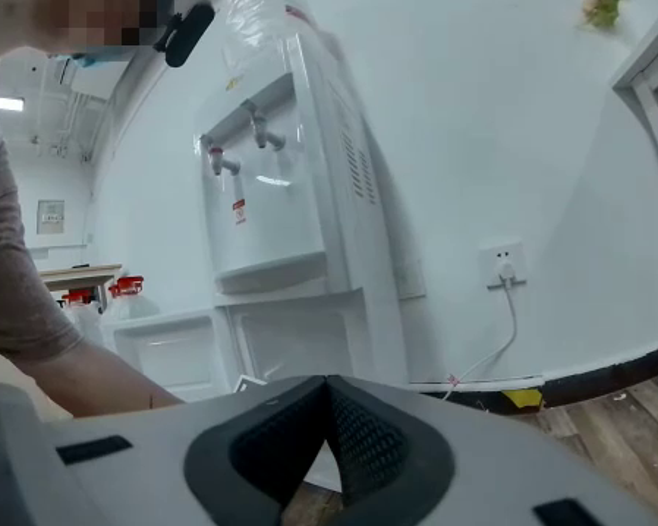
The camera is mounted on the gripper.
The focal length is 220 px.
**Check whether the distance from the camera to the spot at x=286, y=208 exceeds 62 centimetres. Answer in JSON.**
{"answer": false}

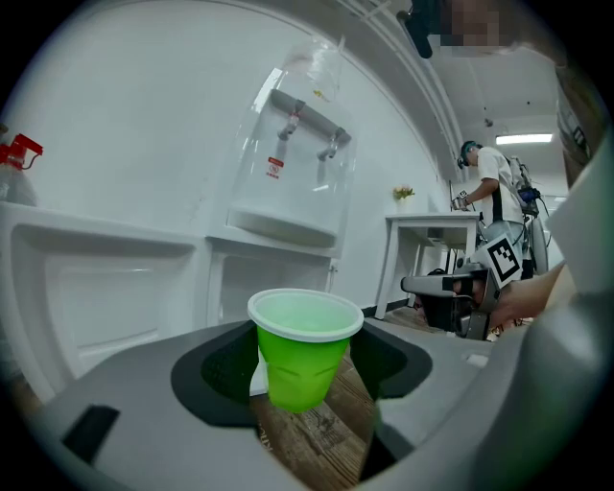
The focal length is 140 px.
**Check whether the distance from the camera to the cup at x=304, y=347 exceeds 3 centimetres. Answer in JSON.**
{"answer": true}

